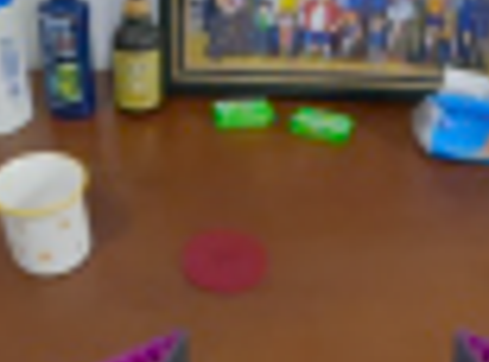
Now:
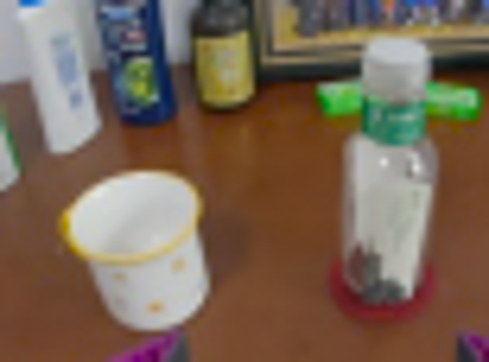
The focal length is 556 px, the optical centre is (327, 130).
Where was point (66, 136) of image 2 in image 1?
[4, 120]
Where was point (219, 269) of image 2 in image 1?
[101, 235]
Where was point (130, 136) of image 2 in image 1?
[56, 127]
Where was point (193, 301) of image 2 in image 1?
[75, 256]
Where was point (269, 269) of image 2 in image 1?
[140, 242]
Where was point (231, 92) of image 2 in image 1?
[141, 99]
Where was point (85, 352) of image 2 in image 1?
out of view
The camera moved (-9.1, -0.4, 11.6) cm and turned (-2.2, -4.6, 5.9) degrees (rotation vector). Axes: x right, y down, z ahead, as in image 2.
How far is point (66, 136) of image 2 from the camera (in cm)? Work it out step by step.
Same point in image 1: (4, 120)
Lens distortion: too large to triangulate
Depth by eye ≈ 58.4 cm
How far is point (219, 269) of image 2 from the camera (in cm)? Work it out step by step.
Same point in image 1: (101, 235)
Lens distortion: too large to triangulate
Depth by eye ≈ 45.2 cm
